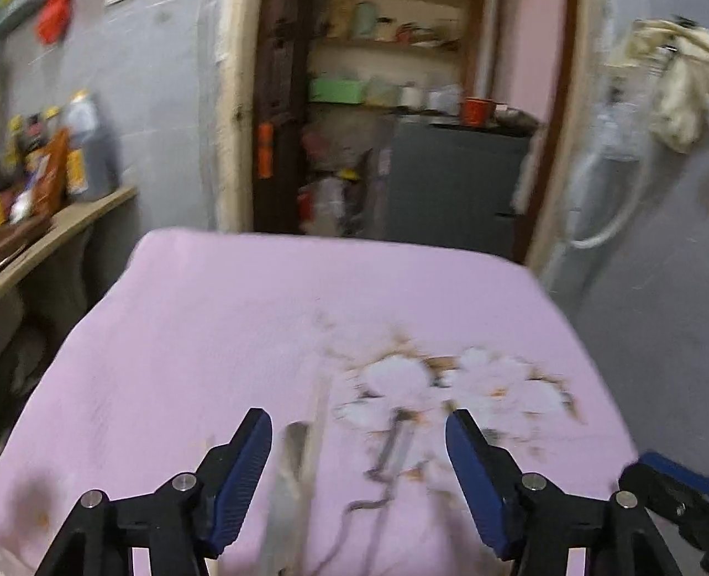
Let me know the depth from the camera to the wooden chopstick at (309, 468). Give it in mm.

172 millimeters

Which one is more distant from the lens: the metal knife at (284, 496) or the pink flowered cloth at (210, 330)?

the pink flowered cloth

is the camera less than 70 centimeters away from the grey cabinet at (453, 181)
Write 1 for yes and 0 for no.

0

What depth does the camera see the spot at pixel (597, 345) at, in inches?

24.6 inches

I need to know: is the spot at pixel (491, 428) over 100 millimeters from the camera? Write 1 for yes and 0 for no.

1

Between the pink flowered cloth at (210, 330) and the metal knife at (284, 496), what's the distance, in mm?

154 millimeters

